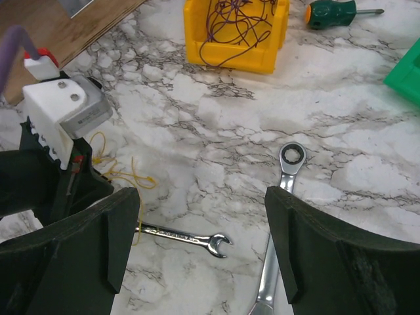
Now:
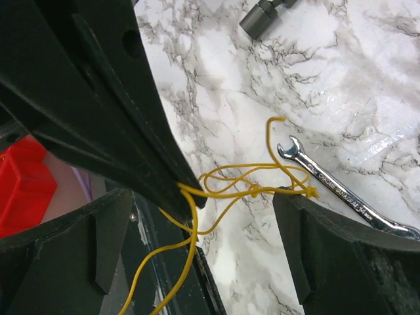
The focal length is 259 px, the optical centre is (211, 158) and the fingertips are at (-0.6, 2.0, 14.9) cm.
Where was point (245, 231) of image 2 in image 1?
[129, 306]
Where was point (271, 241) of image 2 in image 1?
[150, 299]
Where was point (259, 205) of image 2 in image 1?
[129, 279]
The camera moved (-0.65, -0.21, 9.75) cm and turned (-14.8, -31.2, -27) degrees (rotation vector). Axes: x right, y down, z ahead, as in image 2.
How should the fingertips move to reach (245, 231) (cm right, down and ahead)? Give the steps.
Match in image 1: (129, 306)
Lens distortion: too large to triangulate
Depth by eye ≈ 28.1 cm
Right of the camera = (x - centre x) * depth / focal length = (245 - 211) * 28.1 / 259 = 3.7 cm
Down from the camera = (y - centre y) * depth / focal length = (231 - 158) * 28.1 / 259 = 7.9 cm
Offset = (right, down, depth) - fingertips = (3.7, 7.9, 28.1) - (-0.6, 2.0, 14.9) = (4.3, 5.9, 13.2) cm
Between the fingers? no
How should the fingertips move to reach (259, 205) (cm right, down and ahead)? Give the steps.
Match in image 1: (129, 279)
Lens distortion: small, but the point shifts too little to triangulate reliably
Depth by eye ≈ 27.7 cm
Right of the camera = (x - centre x) * depth / focal length = (259 - 211) * 27.7 / 259 = 5.1 cm
Down from the camera = (y - centre y) * depth / focal length = (205 - 158) * 27.7 / 259 = 5.0 cm
Offset = (right, down, depth) - fingertips = (5.1, 5.0, 27.7) - (-0.6, 2.0, 14.9) = (5.7, 3.0, 12.8) cm
Between the fingers? no
